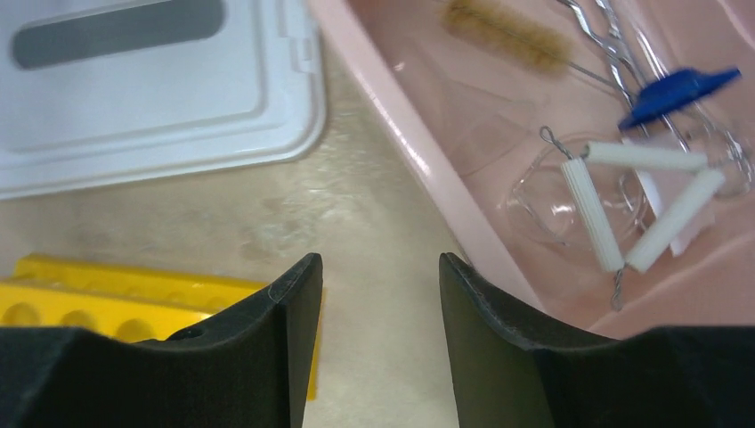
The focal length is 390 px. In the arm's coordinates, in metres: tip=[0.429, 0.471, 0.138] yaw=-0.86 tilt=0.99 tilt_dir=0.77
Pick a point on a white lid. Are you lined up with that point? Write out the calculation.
White lid: at (142, 111)
Where the gripper would land if it went straight down: (399, 258)
Error right in the image: about -0.182 m
Error up in the image: about 0.105 m
Image right, in the arm's axes = (cos(yaw), sin(yaw)) = (cos(-0.86), sin(-0.86)) = (0.652, -0.758)
Image up, in the arm's axes = (-sin(yaw), cos(yaw)) = (0.758, 0.652)
Move = error right * image right + error up * image up = -0.182 * (0.652, -0.758) + 0.105 * (0.758, 0.652) = (-0.039, 0.206) m
Target = tip + move = (0.429, 0.471) + (-0.039, 0.206) = (0.390, 0.677) m
Distance to move = sqrt((-0.039)^2 + 0.206^2) = 0.210 m
Lined up (within 0.02 m)? 0.210 >= 0.02, so no
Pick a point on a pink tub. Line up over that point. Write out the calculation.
Pink tub: at (465, 106)
Where the gripper would land if it went straight down: (399, 258)
Error right in the image: about 0.046 m
Error up in the image: about 0.101 m
Image right, in the arm's axes = (cos(yaw), sin(yaw)) = (cos(-0.86), sin(-0.86)) = (0.652, -0.758)
Image up, in the arm's axes = (-sin(yaw), cos(yaw)) = (0.758, 0.652)
Move = error right * image right + error up * image up = 0.046 * (0.652, -0.758) + 0.101 * (0.758, 0.652) = (0.107, 0.031) m
Target = tip + move = (0.429, 0.471) + (0.107, 0.031) = (0.536, 0.502) m
Distance to move = sqrt(0.107^2 + 0.031^2) = 0.111 m
Lined up before the move (within 0.02 m)? 0.111 >= 0.02, so no
